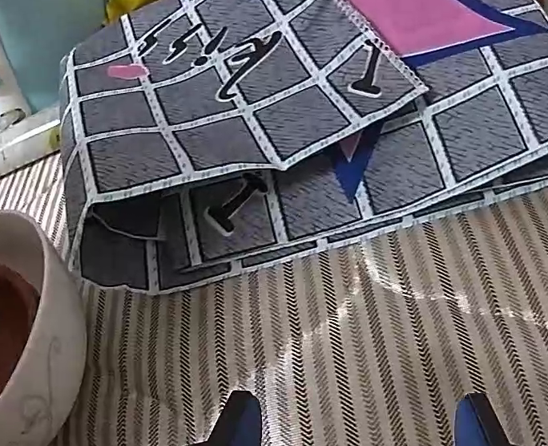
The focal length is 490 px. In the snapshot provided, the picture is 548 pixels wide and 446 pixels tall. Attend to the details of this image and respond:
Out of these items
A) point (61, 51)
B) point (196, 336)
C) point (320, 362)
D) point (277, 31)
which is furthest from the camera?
point (61, 51)

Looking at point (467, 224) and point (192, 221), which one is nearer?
point (467, 224)

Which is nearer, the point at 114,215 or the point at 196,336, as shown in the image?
the point at 196,336

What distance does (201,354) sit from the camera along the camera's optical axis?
0.194 m

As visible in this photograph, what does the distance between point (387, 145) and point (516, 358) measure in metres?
0.108

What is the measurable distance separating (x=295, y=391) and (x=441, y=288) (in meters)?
0.070

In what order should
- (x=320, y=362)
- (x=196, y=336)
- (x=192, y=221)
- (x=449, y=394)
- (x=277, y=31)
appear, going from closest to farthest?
1. (x=449, y=394)
2. (x=320, y=362)
3. (x=196, y=336)
4. (x=192, y=221)
5. (x=277, y=31)

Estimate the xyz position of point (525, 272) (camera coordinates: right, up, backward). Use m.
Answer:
(0.100, -0.018, -0.179)

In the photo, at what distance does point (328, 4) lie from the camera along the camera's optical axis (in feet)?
0.770

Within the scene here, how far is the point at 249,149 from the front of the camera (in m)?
0.211

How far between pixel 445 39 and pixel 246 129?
0.103m

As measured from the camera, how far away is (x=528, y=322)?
6.55 inches

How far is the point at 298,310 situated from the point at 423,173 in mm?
79

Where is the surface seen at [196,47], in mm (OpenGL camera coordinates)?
(-44, 95, -255)

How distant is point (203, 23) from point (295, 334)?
17.4cm

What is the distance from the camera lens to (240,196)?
224mm

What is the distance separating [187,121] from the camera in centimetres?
22.3

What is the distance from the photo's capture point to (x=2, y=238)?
208 mm

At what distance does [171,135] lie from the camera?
0.213 metres

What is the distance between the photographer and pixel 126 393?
195mm

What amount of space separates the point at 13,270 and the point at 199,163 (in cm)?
9.5

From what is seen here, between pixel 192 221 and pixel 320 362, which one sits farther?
pixel 192 221

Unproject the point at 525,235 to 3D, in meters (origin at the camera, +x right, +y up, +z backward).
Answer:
(0.106, -0.004, -0.189)
